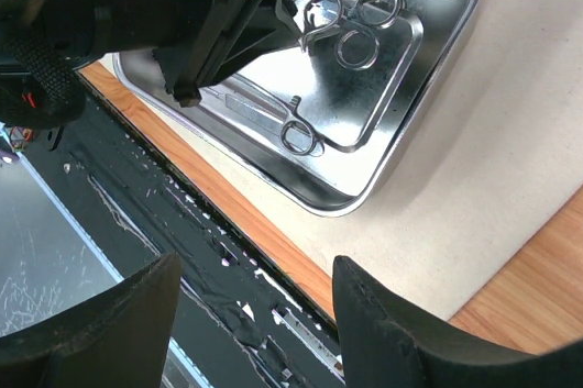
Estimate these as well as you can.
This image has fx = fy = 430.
Is the tray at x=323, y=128 within a radius of 40 cm around the gripper fingertips?
Answer:
Yes.
